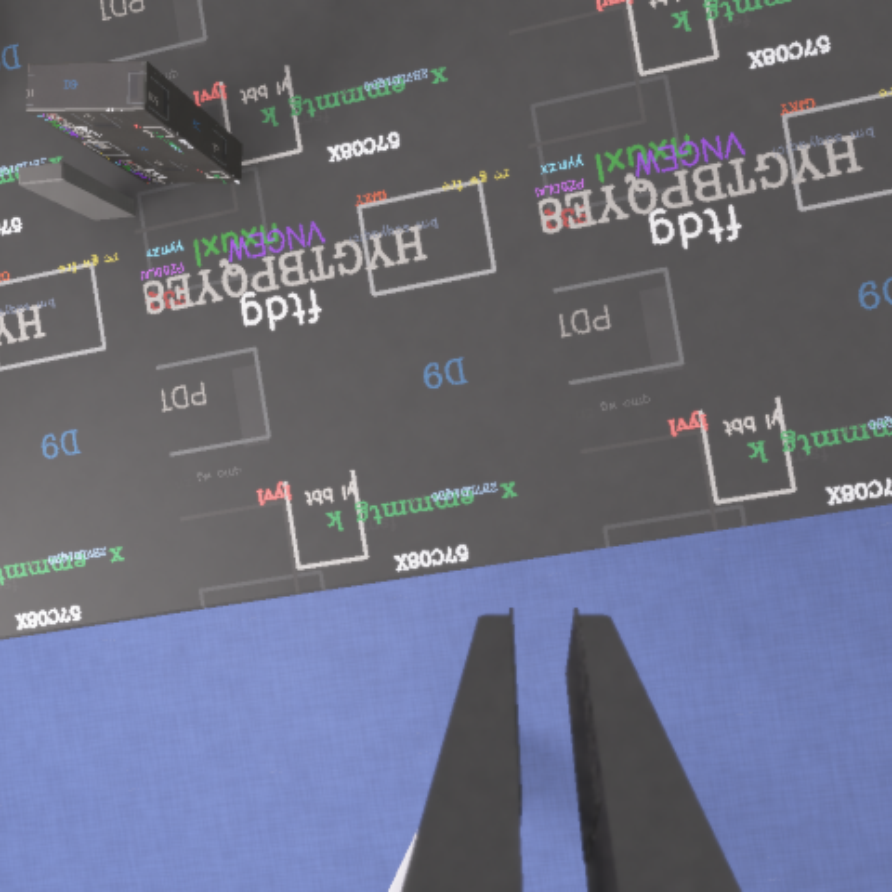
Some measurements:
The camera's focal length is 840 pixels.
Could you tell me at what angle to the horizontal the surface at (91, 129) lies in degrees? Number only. 90
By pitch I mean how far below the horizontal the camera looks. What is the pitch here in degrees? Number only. 80
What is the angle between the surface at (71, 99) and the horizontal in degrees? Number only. 2
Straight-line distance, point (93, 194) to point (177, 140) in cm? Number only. 6.0
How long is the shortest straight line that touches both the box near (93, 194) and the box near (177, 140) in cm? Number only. 1.1
